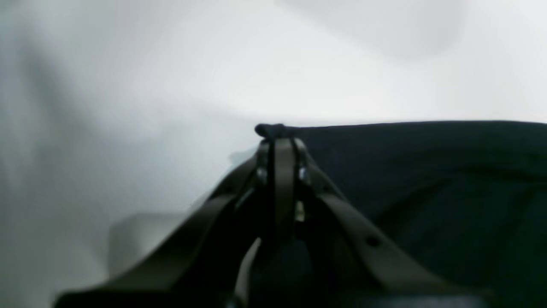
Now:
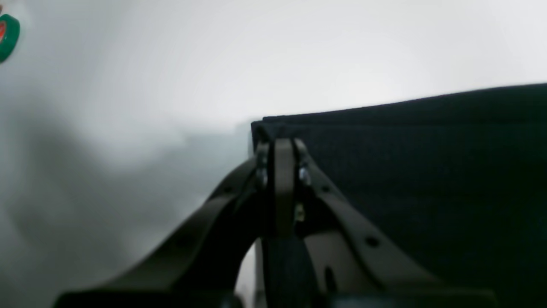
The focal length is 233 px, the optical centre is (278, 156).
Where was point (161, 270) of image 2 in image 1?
on the gripper
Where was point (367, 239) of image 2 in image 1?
on the gripper
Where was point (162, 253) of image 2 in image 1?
on the gripper
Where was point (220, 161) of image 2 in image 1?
out of view
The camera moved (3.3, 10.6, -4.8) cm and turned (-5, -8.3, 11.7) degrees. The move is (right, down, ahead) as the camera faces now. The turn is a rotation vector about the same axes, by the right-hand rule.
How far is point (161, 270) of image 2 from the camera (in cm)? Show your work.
Match in image 1: it moves with the camera, so can't triangulate
Estimated depth: about 5.3 cm
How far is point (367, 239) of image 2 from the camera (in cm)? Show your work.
Match in image 1: it moves with the camera, so can't triangulate
Estimated depth: about 6.4 cm
